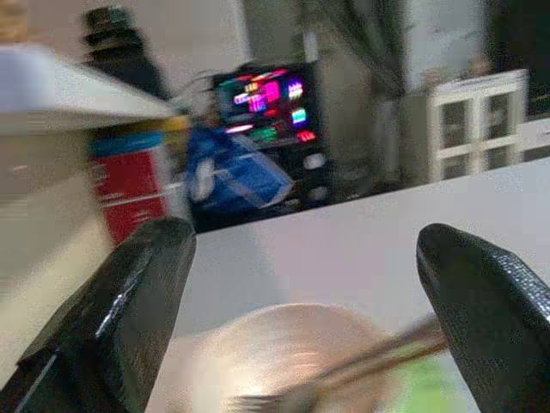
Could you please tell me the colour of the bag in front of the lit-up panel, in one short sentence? The bag is mainly blue.
what is distance of the surface at (274, 374) to the camera 11.7 in
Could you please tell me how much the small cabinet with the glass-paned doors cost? Sorry, the photo can't show its price.
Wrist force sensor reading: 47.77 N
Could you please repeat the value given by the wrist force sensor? 47.77 N
Tell me the distance from the viewpoint to the surface at (171, 159). 36.7 in
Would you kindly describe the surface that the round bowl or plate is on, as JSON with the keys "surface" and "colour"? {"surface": "flat tabletop", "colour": "white"}
Tell me the distance between the pale bowl at (283, 356) and the spot at (362, 366). 3.4 in
